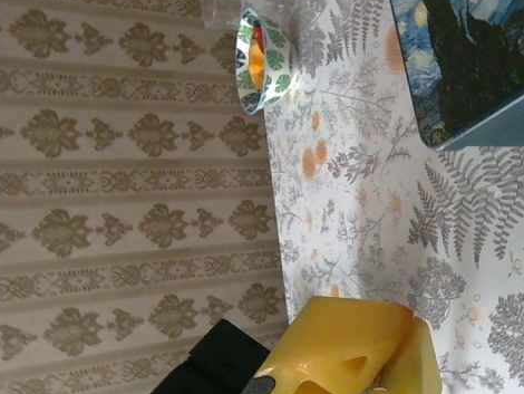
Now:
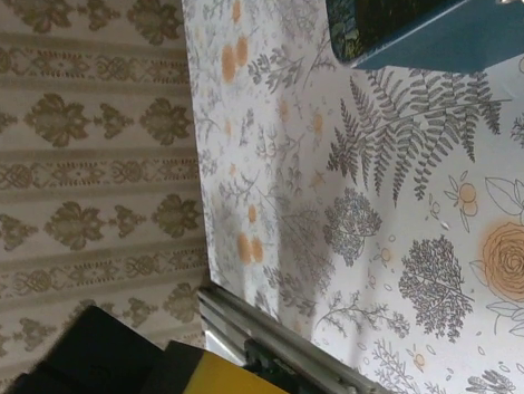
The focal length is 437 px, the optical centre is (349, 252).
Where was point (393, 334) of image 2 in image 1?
[486, 391]
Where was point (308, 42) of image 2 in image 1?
[383, 138]
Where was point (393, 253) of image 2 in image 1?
[479, 312]
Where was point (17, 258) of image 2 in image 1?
[125, 347]
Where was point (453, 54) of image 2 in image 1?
[522, 131]
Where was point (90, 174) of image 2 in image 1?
[187, 269]
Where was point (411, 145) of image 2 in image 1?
[488, 212]
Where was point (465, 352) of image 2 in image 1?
out of view
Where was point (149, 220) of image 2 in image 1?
[236, 308]
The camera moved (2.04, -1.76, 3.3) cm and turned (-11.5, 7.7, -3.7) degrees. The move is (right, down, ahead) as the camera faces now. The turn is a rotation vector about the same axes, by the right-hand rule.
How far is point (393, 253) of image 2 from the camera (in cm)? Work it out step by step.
Match in image 1: (479, 312)
Lens distortion: small
With the camera's turn undone = (479, 312) rotated by (11.5, -7.7, 3.7) degrees = (415, 229)
Shift in y = 229 − 253 = -24 px
Pixels from centre = 229 − 252 = -23 px
Depth = (focal length × move down − pixels from centre × move ahead) / shift = (437 × (-1.76) − (-23) × 3.3) / (-24) = (-769.12 − (-75.9)) / (-24) = -693.22 / (-24) = 28.9 cm
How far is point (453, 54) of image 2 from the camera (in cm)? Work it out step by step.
Match in image 1: (522, 131)
Lens distortion: small
With the camera's turn undone = (522, 131) rotated by (11.5, -7.7, 3.7) degrees = (478, 48)
Shift in x = 478 − 453 = 25 px
Pixels from centre = 478 − 349 = 129 px
Depth = (focal length × move right − pixels from centre × move ahead) / shift = (437 × 2.04 − 129 × 3.3) / 25 = (891.48 − 425.7) / 25 = 465.78 / 25 = 18.6 cm
